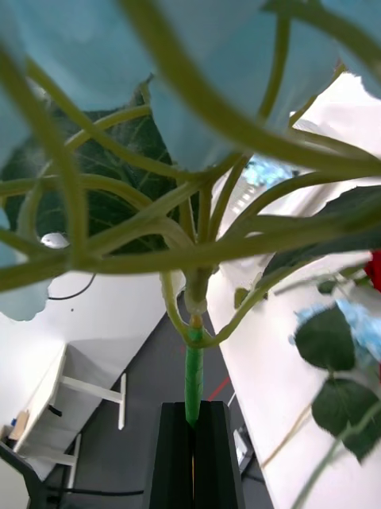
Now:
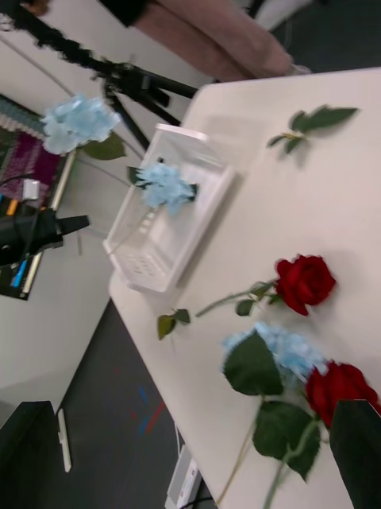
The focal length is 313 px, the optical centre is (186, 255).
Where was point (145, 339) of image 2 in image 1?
[219, 310]
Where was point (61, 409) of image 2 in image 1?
[124, 374]
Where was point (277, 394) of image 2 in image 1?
[347, 369]
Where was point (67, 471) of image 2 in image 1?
[119, 428]
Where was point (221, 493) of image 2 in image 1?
[268, 457]
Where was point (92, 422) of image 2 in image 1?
[149, 392]
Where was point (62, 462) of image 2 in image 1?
[116, 419]
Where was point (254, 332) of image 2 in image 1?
[333, 305]
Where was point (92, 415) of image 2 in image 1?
[151, 385]
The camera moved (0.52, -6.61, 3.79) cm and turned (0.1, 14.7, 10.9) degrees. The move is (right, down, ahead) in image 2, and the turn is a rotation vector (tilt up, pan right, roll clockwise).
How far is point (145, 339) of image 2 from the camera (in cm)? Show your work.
Match in image 1: (219, 310)
Lens distortion: small
With the camera's turn undone = (219, 310) rotated by (-0.1, -14.7, -10.9) degrees = (149, 311)
Disparity in y = 311 − 339 = -28 px
Pixels from centre = 311 − 255 = 56 px
Depth = (focal length × move down − pixels from centre × move ahead) / disparity = (313 × (-6.61) − 56 × 3.79) / (-28) = (-2068.93 − 212.24) / (-28) = -2281.17 / (-28) = 81.5 cm
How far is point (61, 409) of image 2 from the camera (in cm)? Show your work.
Match in image 1: (124, 374)
Lens distortion: small
With the camera's turn undone = (124, 374) rotated by (-0.1, -14.7, -10.9) degrees = (61, 402)
Disparity in y = 402 − 409 = -7 px, too small to triangulate
Depth by eye ≈ 304.4 cm
